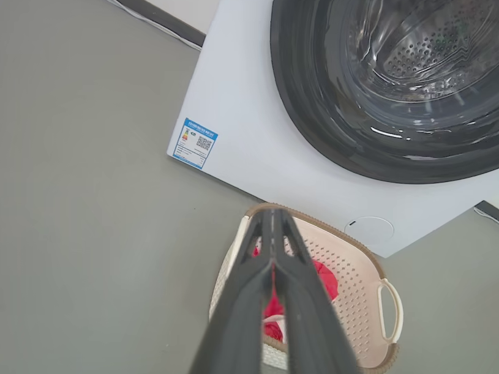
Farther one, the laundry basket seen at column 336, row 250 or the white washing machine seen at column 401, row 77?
The laundry basket
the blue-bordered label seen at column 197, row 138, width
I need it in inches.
3 inches
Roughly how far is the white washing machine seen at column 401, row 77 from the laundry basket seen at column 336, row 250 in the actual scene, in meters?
0.35 meters
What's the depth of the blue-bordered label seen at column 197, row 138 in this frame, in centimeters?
67 centimeters
